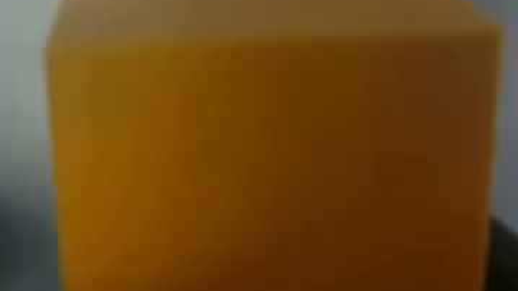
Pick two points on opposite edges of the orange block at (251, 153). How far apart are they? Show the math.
Actual size ≈ 4.3 cm
Edge pixels: (55, 153), (492, 153)
Size in pixels = 492 − 55 = 437 px
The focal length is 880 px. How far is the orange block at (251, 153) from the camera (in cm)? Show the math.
Depth = focal length × actual size ÷ size in pixels = 880 × 4.3 ÷ 437 = 8.7 cm
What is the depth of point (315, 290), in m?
0.092
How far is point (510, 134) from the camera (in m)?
0.121
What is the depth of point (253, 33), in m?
0.084
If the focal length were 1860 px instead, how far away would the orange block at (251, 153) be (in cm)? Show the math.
Depth = focal length × actual size ÷ size in pixels = 1860 × 4.3 ÷ 437 = 18.3 cm
